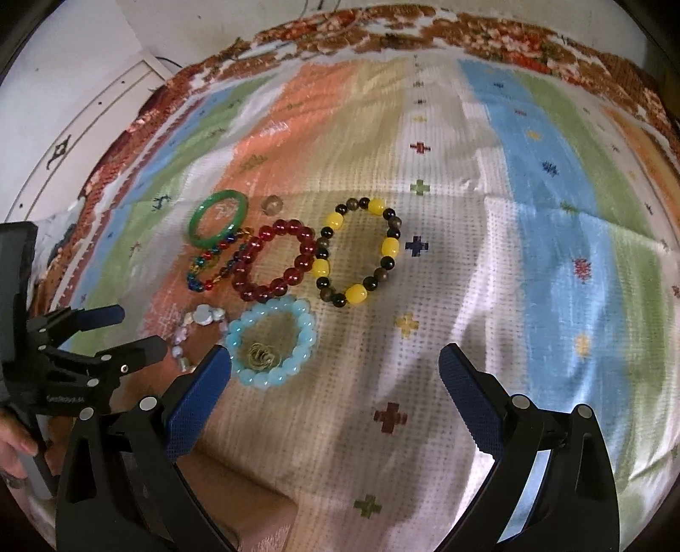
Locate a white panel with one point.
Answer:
(84, 128)

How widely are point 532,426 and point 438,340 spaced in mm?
98

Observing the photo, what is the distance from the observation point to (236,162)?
28.8 cm

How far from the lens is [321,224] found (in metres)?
0.21

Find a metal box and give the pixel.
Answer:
[242,509]

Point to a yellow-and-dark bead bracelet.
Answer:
[359,251]

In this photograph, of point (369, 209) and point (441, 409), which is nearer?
point (441, 409)

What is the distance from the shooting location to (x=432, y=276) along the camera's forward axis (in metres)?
0.17

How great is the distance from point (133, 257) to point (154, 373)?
167 mm

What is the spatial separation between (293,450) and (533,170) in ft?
0.99

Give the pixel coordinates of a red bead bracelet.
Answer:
[274,259]

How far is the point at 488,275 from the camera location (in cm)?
15.6

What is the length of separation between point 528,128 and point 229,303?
1.225ft

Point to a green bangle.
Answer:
(217, 217)

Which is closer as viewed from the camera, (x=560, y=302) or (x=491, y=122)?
(x=560, y=302)

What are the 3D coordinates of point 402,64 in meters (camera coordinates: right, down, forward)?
(0.113, -0.380, 0.338)

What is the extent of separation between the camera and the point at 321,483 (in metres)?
0.12

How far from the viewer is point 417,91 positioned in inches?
11.07

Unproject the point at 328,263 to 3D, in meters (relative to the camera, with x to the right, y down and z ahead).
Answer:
(-0.007, -0.011, 0.188)

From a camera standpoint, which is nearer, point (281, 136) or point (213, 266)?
point (213, 266)

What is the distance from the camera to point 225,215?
0.25m

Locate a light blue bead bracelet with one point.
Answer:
(272,342)

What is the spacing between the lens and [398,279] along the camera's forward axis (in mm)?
172
